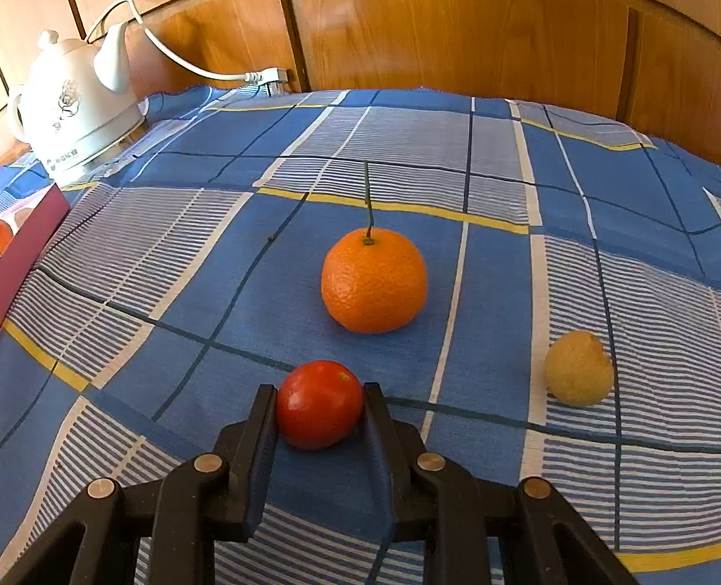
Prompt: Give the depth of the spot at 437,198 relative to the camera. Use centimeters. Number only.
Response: 20.1

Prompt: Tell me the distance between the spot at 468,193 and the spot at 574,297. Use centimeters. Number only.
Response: 8.9

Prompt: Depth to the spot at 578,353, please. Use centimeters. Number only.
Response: 10.7

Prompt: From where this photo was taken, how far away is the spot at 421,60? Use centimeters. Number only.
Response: 33.3

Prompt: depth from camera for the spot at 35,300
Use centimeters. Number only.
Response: 16.2

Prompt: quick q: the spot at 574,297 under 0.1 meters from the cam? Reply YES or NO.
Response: NO

